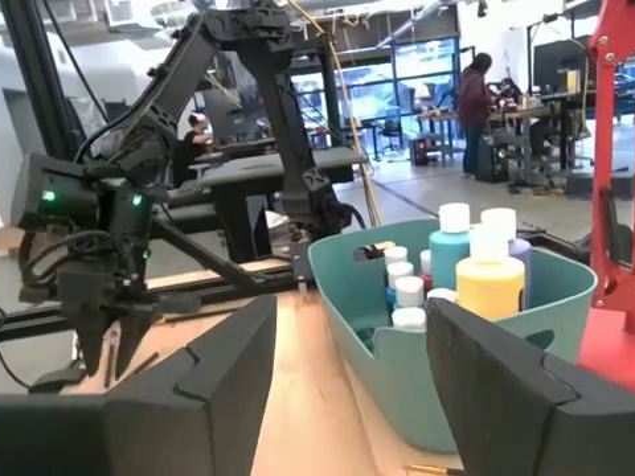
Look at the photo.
From the viewpoint of this photo, the surface at (103, 192) is 0.454 m away.
The distance from the surface at (633, 366) to the surface at (103, 192) is 0.529 m.
The z-distance from the camera to the surface at (431, 397) is 0.307 m.
The depth at the surface at (633, 366) is 0.361 m.
The depth at the surface at (562, 136) is 4.142 m.
